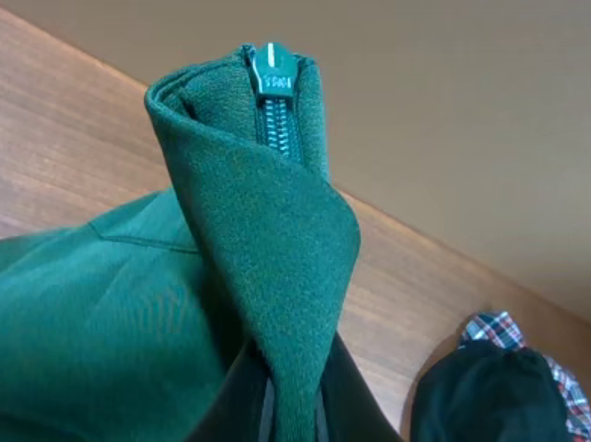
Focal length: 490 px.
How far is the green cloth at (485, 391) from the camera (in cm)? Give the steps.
True size ≈ 19.4 cm
Endpoints: (417, 391), (558, 391)
Apparent size = 558 − 417 = 141 px
Depth = focal length × true size ÷ apparent size = 490 × 19.4 ÷ 141 = 67.4 cm
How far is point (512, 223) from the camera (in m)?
0.732
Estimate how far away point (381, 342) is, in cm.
64.9
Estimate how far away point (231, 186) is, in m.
0.090
